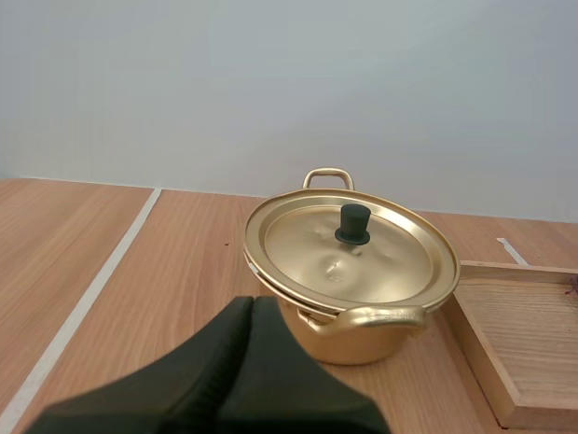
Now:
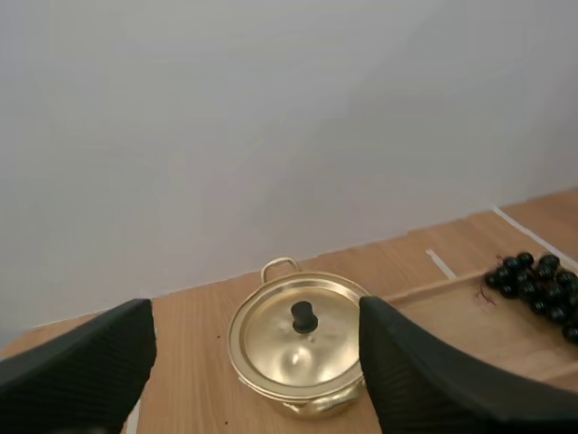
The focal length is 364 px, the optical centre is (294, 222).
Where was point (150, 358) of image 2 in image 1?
on the gripper
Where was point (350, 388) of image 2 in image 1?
[409, 309]
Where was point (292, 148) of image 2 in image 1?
[384, 52]
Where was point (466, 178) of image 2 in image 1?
[569, 170]
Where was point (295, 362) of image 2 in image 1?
[327, 271]
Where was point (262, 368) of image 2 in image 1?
[281, 264]
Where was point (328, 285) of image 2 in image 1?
[389, 215]
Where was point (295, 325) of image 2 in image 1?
[338, 231]
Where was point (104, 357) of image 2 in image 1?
on the gripper
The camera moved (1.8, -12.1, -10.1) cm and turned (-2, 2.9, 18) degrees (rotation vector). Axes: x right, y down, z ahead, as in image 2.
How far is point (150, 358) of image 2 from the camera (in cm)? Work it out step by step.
In image 1: it moves with the camera, so can't triangulate
Estimated depth ≈ 11.4 cm
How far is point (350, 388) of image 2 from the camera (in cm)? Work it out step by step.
In image 1: (409, 309)
Lens distortion: small
Without the rotation = (409, 309) rotated by (2, -2.9, -18) degrees = (407, 259)
Disparity in y = 259 - 388 = -129 px
Pixels from centre = 259 - 222 = 37 px
Depth = (focal length · move down - pixels from centre · move ahead) / disparity = (364 · (-12.1) - 37 · (-10.1)) / (-129) = (-4404.4 - (-373.7)) / (-129) = -4030.7 / (-129) = 31.2 cm
